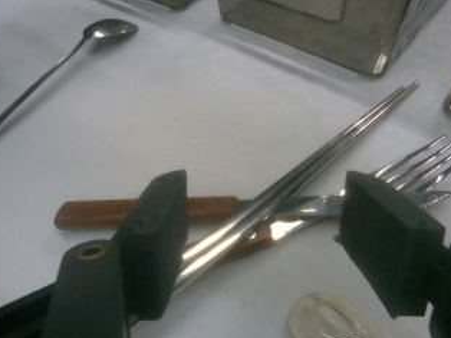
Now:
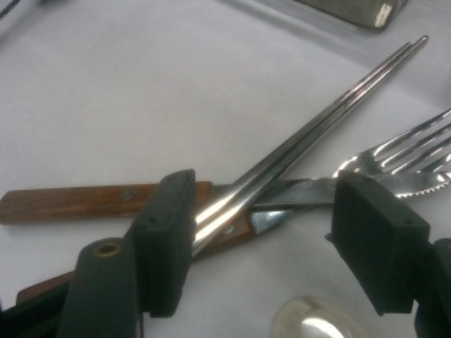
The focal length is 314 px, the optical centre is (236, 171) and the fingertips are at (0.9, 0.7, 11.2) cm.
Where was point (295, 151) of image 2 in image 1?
[306, 173]
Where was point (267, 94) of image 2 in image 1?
[283, 127]
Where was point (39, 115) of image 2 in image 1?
[90, 141]
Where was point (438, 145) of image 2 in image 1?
[428, 170]
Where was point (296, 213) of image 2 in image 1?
[309, 223]
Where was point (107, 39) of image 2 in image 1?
[146, 81]
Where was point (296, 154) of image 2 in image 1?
[308, 175]
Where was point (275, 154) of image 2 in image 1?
[289, 175]
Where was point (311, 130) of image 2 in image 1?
[320, 156]
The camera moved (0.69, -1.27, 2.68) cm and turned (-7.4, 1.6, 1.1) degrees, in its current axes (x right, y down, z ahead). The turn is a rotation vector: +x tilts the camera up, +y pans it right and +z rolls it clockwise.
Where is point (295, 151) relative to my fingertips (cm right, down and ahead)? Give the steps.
Match in image 1: (306, 173)
Lens distortion: small
Corrected for the turn = (306, 173) rotated by (7.4, -1.6, -1.1) degrees = (297, 131)
Disparity in y = 131 - 151 = -20 px
Pixels from centre = 131 - 171 = -40 px
Depth = (focal length × move down - pixels from centre × move ahead) / disparity = (314 × (-1.27) - (-40) × 2.68) / (-20) = (-398.78 - (-107.2)) / (-20) = -291.58 / (-20) = 14.6 cm
Right of the camera = (x - centre x) × depth / focal length = (295 - 236) × 14.6 / 314 = 2.7 cm
Down from the camera = (y - centre y) × depth / focal length = (151 - 171) × 14.6 / 314 = -0.9 cm
Offset = (right, down, depth) - fingertips = (2.7, -0.9, 14.6) - (0.9, 0.7, 11.2) = (1.8, -1.6, 3.4) cm
Is that point where the fingertips would close? no
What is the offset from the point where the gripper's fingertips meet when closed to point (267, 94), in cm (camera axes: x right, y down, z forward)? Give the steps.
Match in image 1: (283, 127)
Lens distortion: small
Corrected for the turn = (283, 127) rotated by (7.4, -1.6, -1.1) degrees = (274, 84)
Disparity in y = 84 - 94 = -10 px
Pixels from centre = 84 - 171 = -87 px
Depth = (focal length × move down - pixels from centre × move ahead) / disparity = (314 × (-1.27) - (-87) × 2.68) / (-10) = (-398.78 - (-233.16)) / (-10) = -165.62 / (-10) = 16.6 cm
Right of the camera = (x - centre x) × depth / focal length = (267 - 236) × 16.6 / 314 = 1.6 cm
Down from the camera = (y - centre y) × depth / focal length = (94 - 171) × 16.6 / 314 = -4.1 cm
Offset = (right, down, depth) - fingertips = (1.6, -4.1, 16.6) - (0.9, 0.7, 11.2) = (0.7, -4.8, 5.4) cm
Is that point where the fingertips would close? no
